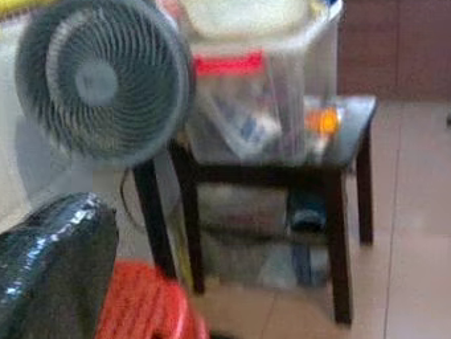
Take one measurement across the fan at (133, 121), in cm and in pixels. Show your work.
True span ~ 19.1 cm
Opposite edges: (91, 158), (192, 70)
Span in pixels = sqrt((192 - 91)**2 + (158 - 70)**2) = 134 px
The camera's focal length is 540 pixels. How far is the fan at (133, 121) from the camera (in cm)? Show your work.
Depth = focal length * true span / span in pixels = 540 * 19.1 / 134 = 77.0 cm
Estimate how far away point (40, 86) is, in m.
0.755
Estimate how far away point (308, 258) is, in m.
1.303
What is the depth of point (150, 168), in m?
0.890
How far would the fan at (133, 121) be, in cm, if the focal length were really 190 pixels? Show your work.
Depth = focal length * true span / span in pixels = 190 * 19.1 / 134 = 27.1 cm
